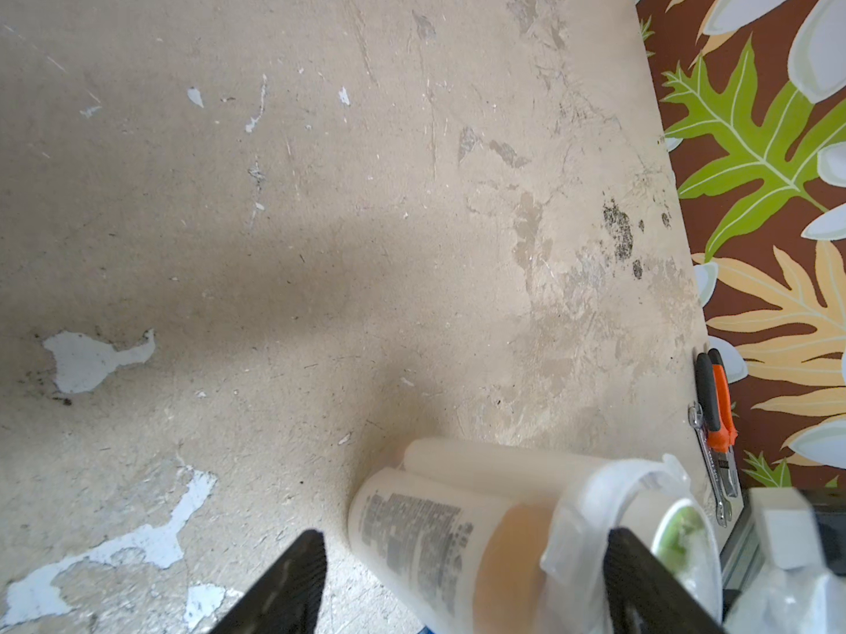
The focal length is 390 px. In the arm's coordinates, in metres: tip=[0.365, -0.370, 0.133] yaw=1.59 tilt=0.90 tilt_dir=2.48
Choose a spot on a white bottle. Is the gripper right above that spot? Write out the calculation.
White bottle: at (427, 548)
Where the gripper would land: (315, 483)
Offset right in the picture ≈ 0.018 m
Offset up in the picture ≈ -0.014 m
Picture right, in the arm's axes = (cos(yaw), sin(yaw)) = (cos(1.59), sin(1.59)) = (-0.019, 1.000)
Picture up, in the arm's axes = (-sin(yaw), cos(yaw)) = (-1.000, -0.019)
Move = offset right × picture right + offset up × picture up = 0.018 × (-0.019, 1.000) + (-0.014) × (-1.000, -0.019) = (0.014, 0.018) m
Goal = tip + move = (0.365, -0.370) + (0.014, 0.018) = (0.379, -0.352) m
Distance to move = √(0.014² + 0.018²) = 0.023 m
Lined up (within 0.02 m)? 0.023 ≥ 0.02, so no
